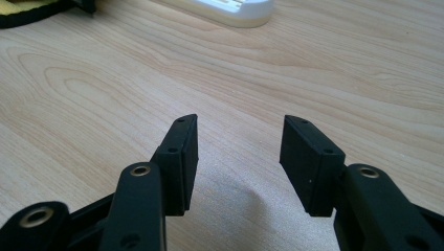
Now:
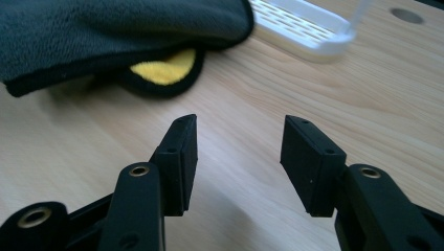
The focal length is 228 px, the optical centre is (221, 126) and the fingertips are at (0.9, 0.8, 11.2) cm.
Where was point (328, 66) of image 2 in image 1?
[253, 29]
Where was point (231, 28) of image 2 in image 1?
out of view
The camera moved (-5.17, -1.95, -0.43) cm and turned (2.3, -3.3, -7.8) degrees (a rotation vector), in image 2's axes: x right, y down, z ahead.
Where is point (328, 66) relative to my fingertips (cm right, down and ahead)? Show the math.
Match in image 1: (253, 29)
Lens distortion: small
Without the rotation = (253, 29) rotated by (-2.3, 3.3, 7.8) degrees = (278, 45)
Disparity in x = 278 - 328 = -50 px
Pixels from centre = 278 - 221 = 57 px
Depth = (focal length × move right - pixels from centre × move ahead) / disparity = (228 × (-5.17) - 57 × (-0.43)) / (-50) = (-1178.76 - (-24.51)) / (-50) = -1154.25 / (-50) = 23.1 cm
Right of the camera = (x - centre x) × depth / focal length = (328 - 221) × 23.1 / 228 = 10.8 cm
Down from the camera = (y - centre y) × depth / focal length = (66 - 126) × 23.1 / 228 = -6.1 cm
Offset = (right, down, depth) - fingertips = (10.8, -6.1, 23.1) - (0.9, 0.8, 11.2) = (9.9, -6.9, 11.9) cm
Between the fingers? no
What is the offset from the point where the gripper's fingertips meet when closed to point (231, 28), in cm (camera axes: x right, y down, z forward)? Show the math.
Match in image 1: out of view, so can't triangulate
Estimated depth ≈ 19.2 cm
Right of the camera = (x - centre x) × depth / focal length = (231 - 221) × 19.2 / 228 = 0.8 cm
Down from the camera = (y - centre y) × depth / focal length = (28 - 126) × 19.2 / 228 = -8.3 cm
Offset = (right, down, depth) - fingertips = (0.8, -8.3, 19.2) - (0.9, 0.8, 11.2) = (-0.1, -9.1, 8.0) cm
Between the fingers? no
